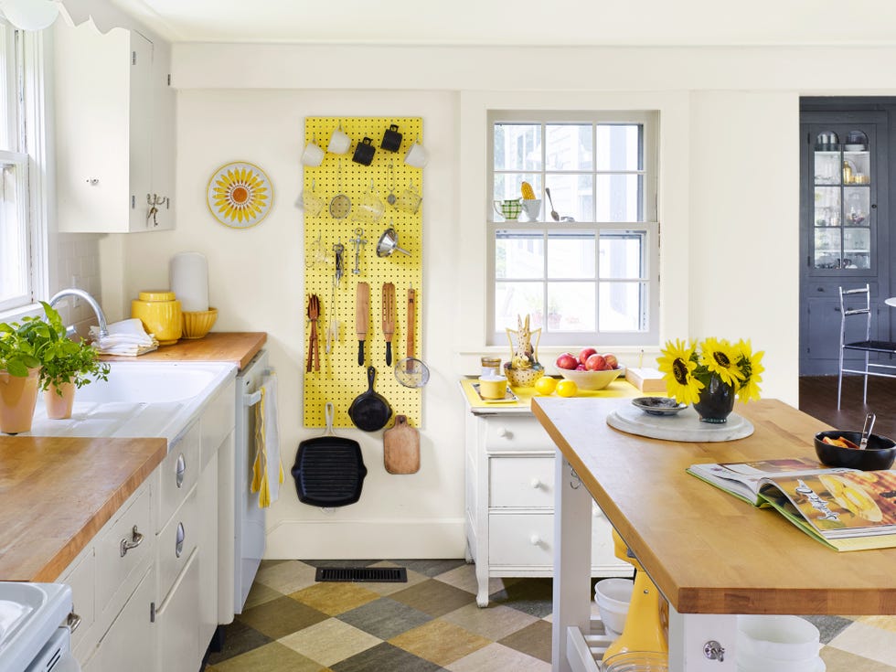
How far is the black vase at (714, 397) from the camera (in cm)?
211.9
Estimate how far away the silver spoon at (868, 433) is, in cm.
182.6
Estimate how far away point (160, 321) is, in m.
3.836
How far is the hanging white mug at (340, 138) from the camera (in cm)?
413.7
